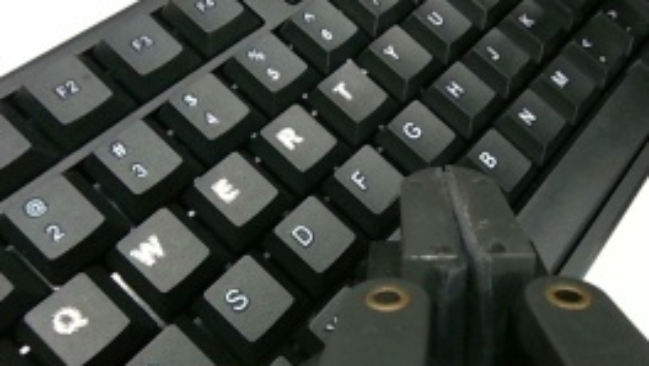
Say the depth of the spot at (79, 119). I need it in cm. Approx. 12.0 centimetres.
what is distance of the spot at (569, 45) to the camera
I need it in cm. Approx. 15.1 centimetres.
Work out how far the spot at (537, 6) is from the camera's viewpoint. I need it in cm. Approx. 15.5 centimetres.
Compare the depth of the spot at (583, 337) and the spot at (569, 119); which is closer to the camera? The spot at (583, 337).
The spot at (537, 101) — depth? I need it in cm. Approx. 14.1 centimetres.
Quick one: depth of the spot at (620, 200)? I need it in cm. Approx. 13.7 centimetres.
